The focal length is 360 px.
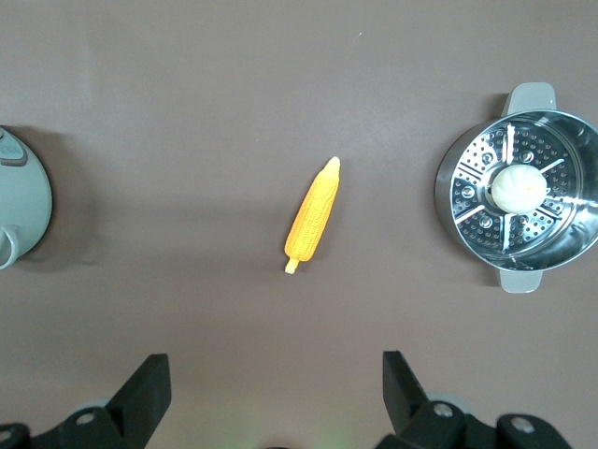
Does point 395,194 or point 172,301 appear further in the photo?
point 172,301

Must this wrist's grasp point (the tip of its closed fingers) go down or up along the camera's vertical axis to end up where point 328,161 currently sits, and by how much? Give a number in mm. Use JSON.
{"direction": "up", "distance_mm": 168}

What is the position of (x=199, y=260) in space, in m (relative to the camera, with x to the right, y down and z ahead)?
(-0.183, 0.062, 0.651)

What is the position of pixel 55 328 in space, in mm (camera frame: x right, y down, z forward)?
(-475, 199, 693)

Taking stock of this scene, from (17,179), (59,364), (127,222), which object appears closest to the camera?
(17,179)

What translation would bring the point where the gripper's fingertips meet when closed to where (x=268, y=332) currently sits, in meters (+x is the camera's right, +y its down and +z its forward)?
(-0.050, 0.137, 0.505)

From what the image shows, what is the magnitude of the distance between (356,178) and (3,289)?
2.284 ft

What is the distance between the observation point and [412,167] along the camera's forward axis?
0.60m

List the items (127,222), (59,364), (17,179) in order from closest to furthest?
(17,179)
(127,222)
(59,364)

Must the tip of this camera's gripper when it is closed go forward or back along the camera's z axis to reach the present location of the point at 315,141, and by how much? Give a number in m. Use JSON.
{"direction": "forward", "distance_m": 0.438}

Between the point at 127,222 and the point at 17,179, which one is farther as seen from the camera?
the point at 127,222

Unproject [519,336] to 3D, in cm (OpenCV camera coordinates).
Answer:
(38.8, 19.6, 63.8)

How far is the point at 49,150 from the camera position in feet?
2.07

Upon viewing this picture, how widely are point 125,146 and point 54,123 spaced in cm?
13.1

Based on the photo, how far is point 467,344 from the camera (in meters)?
0.65

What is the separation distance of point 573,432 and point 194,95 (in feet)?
2.98

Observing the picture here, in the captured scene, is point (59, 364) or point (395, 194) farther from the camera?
point (59, 364)

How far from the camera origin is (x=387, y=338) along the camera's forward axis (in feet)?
2.15

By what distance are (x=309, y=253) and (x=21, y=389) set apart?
2.147 feet

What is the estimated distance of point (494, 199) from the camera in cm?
57.7

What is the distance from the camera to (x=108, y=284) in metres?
0.67

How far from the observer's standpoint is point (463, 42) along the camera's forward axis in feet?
1.83

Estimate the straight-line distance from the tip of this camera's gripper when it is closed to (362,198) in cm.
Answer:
47.6

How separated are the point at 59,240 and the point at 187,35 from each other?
0.43 metres

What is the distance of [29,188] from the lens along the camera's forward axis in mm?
578

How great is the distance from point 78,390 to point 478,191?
2.764ft

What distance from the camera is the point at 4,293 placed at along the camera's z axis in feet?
2.25
